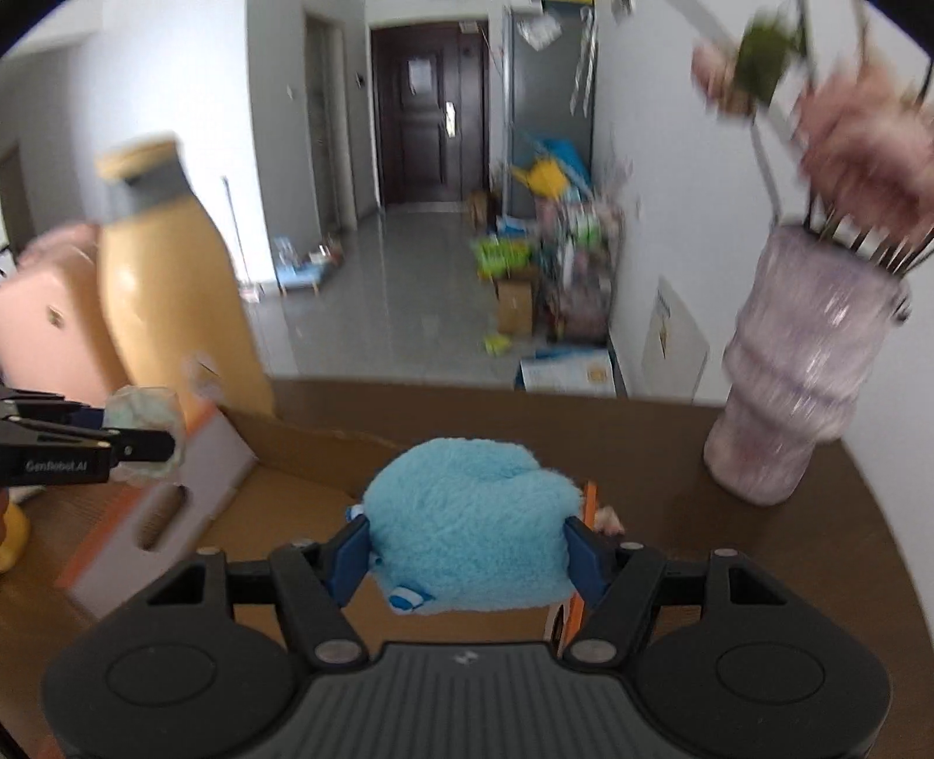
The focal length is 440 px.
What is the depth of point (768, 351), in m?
0.273
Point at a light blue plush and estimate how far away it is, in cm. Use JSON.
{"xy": [465, 517], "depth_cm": 13.0}
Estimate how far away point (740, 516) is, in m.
0.329
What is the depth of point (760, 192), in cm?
60.6
